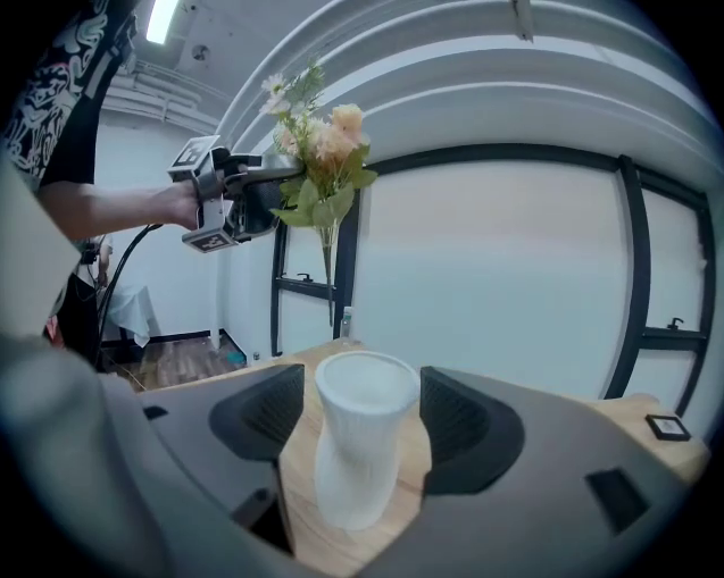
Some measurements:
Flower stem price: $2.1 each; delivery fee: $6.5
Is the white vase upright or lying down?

The white vase is standing upright.

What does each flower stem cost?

Each flower stem costs $2.1.

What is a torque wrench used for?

A torque wrench is used to tighten bolts or nuts to a specific torque.

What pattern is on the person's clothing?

It has a white squiggly pattern on black.

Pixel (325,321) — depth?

Roughly 1.310 m.

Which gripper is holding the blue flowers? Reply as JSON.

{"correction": "the flowers are pale peach and white, not blue", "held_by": "the hand-held gripper at upper left"}

